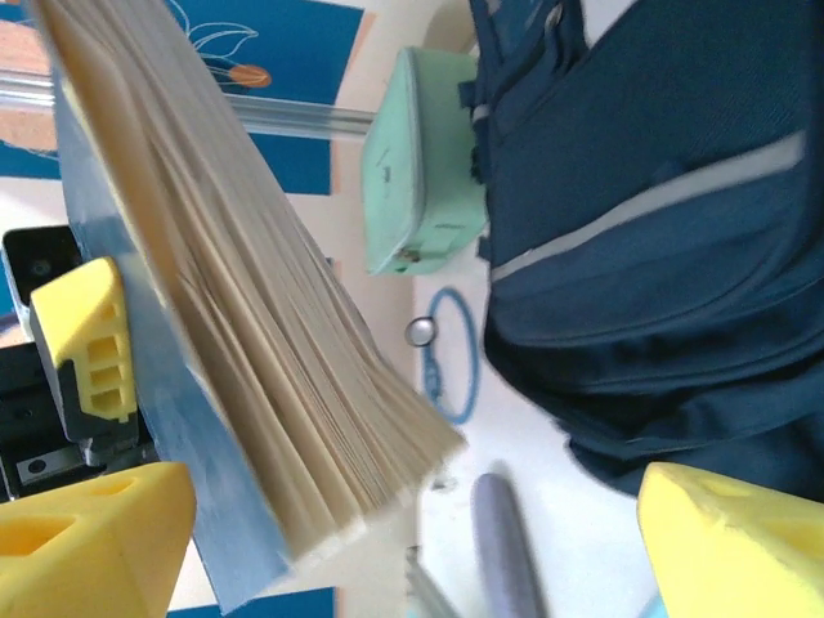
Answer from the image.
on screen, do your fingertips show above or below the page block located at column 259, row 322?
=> below
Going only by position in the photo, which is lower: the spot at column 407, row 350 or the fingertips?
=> the fingertips
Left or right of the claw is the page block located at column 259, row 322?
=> left
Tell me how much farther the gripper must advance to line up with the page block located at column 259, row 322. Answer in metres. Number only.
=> 0.018
